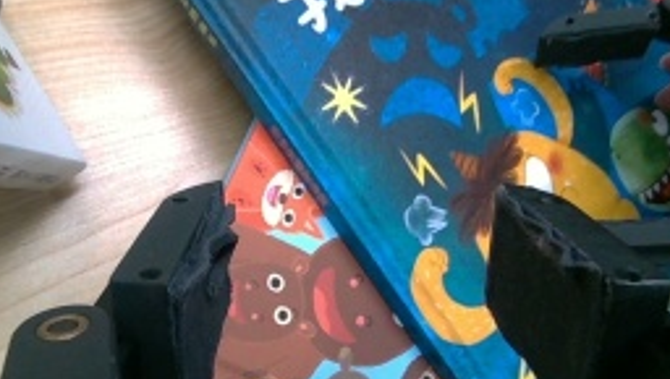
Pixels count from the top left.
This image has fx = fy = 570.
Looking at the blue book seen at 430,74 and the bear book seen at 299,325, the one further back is the blue book.
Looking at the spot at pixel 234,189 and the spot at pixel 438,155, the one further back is the spot at pixel 438,155.
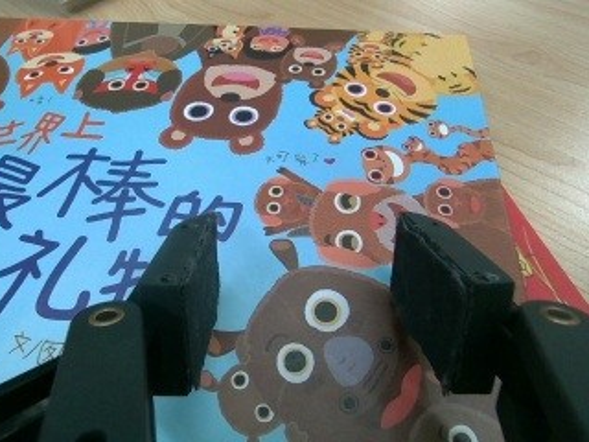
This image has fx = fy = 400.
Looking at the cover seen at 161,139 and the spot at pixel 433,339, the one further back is the cover seen at 161,139.
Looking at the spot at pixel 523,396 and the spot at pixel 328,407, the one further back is the spot at pixel 328,407.
